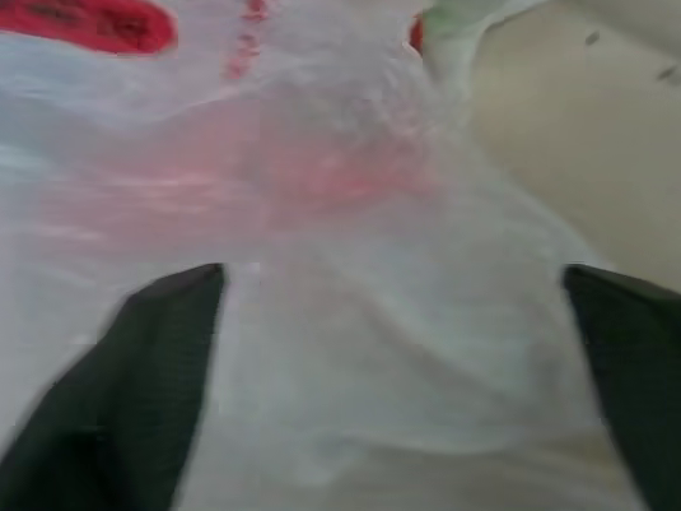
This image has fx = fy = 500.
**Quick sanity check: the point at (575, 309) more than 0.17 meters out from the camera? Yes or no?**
no

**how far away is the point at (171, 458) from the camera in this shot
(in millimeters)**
Along the camera's viewing axis, the point at (171, 458) is 78 millimeters out.

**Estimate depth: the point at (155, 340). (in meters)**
The depth of the point at (155, 340) is 0.070 meters.

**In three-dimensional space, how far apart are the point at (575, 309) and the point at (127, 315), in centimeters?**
The distance of the point at (575, 309) from the point at (127, 315) is about 7.1 centimeters.

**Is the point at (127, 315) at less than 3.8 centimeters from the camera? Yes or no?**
no

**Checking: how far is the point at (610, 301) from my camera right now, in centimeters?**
The z-distance from the camera to the point at (610, 301) is 8.5 centimeters.

